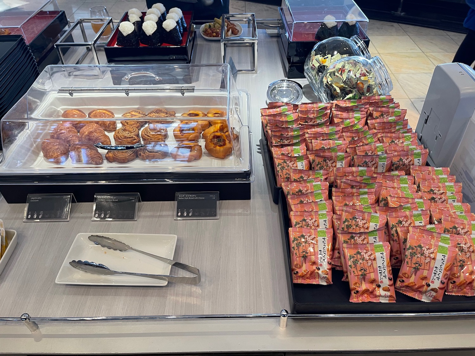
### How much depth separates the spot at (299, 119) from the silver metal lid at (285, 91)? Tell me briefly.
23 cm behind.

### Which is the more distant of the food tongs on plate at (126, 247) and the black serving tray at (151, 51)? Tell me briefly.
The black serving tray is farther.

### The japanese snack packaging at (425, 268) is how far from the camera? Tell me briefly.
75 cm from the camera.

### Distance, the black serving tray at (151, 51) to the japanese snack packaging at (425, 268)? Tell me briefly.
Around 90 cm, point to point.

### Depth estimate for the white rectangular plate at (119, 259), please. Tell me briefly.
84 cm, roughly.

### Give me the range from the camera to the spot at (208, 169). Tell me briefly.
91 cm.

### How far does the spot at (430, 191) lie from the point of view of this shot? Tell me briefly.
Maybe 86 cm.

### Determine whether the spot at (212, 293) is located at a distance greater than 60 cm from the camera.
yes

